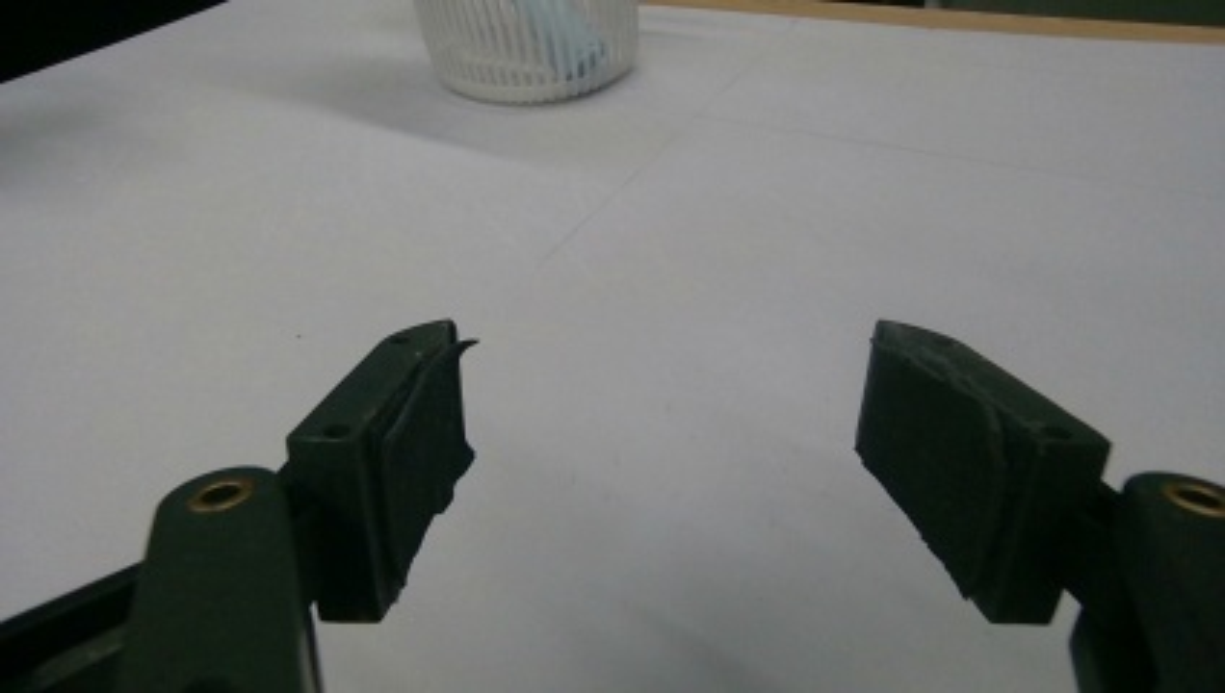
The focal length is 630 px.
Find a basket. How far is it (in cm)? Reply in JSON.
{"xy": [527, 44], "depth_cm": 31.2}
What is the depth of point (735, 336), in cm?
20.1
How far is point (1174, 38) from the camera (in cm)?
33.2
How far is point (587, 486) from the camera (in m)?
0.167
